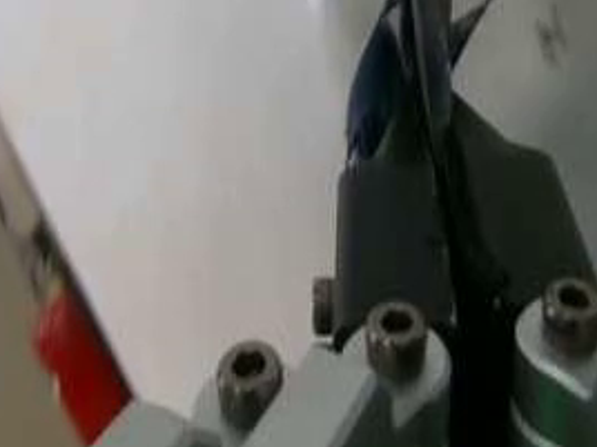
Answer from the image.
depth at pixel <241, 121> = 654 millimeters.
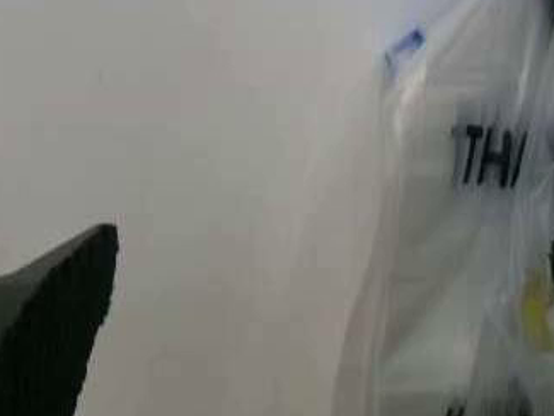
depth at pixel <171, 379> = 410 millimeters.
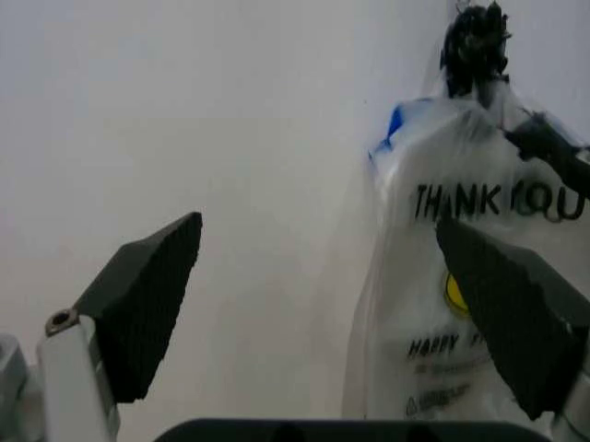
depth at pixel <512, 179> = 395 millimeters.
